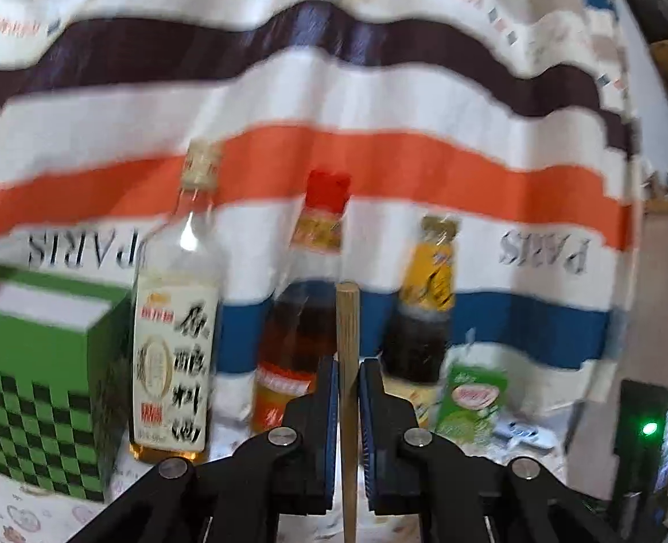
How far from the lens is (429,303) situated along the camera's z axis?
0.280 metres

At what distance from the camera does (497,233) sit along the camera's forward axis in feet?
1.163

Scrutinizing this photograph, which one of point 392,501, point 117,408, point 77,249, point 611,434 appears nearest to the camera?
point 392,501

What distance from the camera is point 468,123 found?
0.299m

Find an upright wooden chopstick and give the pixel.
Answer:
(348, 410)

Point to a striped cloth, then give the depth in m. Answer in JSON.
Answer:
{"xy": [288, 83], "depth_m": 0.255}

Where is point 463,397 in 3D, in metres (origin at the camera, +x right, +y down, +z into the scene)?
(0.132, 0.128, 0.326)

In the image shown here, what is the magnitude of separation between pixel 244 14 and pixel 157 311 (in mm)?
281

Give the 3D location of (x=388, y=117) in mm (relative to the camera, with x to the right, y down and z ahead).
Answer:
(48, -136, 288)

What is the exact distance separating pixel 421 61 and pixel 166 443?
15.24 inches

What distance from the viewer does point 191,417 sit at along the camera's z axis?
232 millimetres

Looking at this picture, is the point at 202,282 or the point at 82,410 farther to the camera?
the point at 202,282

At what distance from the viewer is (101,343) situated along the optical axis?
0.180 meters

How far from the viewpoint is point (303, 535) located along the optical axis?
0.243m

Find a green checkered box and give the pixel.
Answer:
(19, 381)

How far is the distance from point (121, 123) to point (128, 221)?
0.306 feet

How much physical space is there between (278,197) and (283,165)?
0.084ft

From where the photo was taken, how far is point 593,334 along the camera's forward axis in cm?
33.2

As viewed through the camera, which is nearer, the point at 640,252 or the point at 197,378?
the point at 197,378

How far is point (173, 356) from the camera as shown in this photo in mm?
222

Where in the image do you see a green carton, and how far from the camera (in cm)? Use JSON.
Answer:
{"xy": [472, 399], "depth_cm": 32.3}
